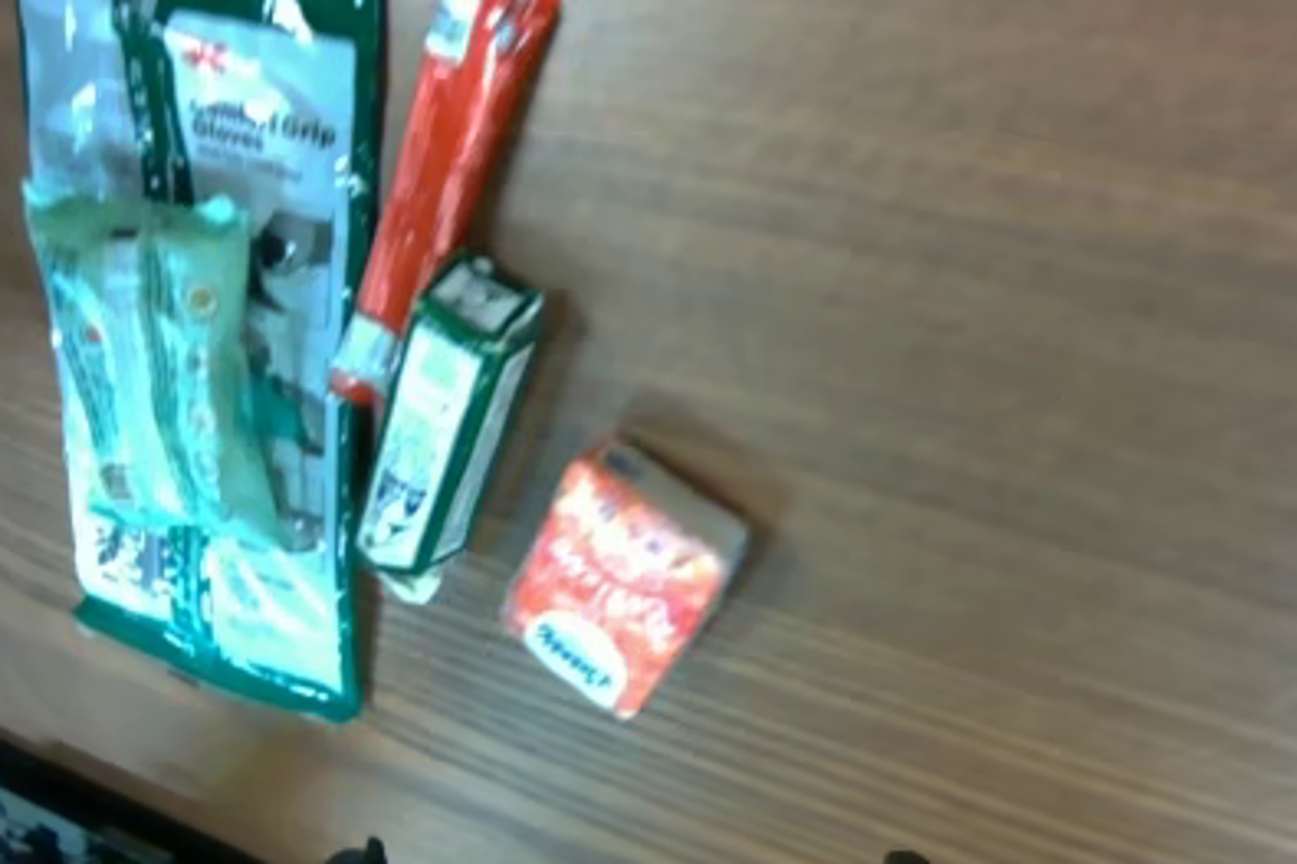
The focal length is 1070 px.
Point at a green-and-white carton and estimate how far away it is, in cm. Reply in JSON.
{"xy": [477, 310], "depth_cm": 30.4}
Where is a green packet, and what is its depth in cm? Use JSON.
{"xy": [198, 21], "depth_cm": 31.1}
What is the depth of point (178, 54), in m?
0.318
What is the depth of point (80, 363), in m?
0.343
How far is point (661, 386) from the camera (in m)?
0.312
